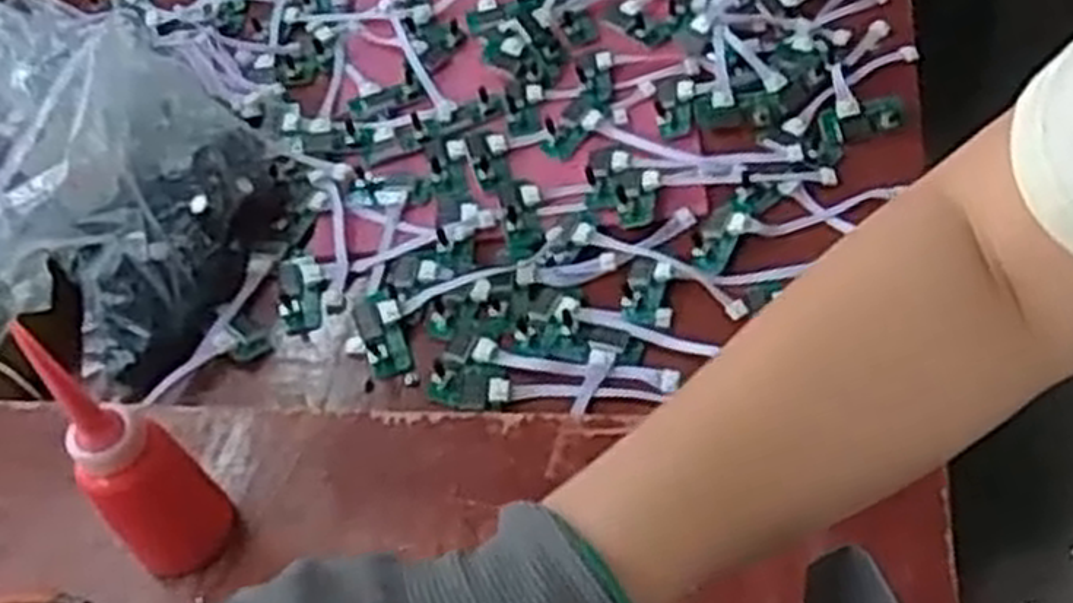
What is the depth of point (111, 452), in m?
0.503
